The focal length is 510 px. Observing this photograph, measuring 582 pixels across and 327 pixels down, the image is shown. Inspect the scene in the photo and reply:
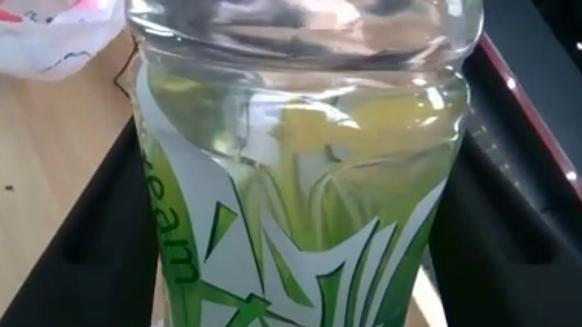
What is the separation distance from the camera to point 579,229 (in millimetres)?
1875

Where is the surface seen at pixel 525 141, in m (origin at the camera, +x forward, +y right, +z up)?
(1.911, 0.858, 0.084)

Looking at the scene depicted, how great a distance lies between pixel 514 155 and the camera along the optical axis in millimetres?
1967

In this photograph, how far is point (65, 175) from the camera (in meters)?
0.341

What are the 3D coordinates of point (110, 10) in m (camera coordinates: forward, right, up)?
(0.339, -0.126, 0.107)

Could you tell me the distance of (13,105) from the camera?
12.69 inches

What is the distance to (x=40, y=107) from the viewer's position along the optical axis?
1.150 feet

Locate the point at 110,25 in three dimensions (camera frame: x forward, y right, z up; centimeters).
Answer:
(32.4, -12.1, 9.2)

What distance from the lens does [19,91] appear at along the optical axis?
335 millimetres

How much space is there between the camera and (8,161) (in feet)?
0.960

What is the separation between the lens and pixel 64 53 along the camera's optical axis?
0.986 ft

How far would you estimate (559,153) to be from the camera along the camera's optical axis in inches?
72.76
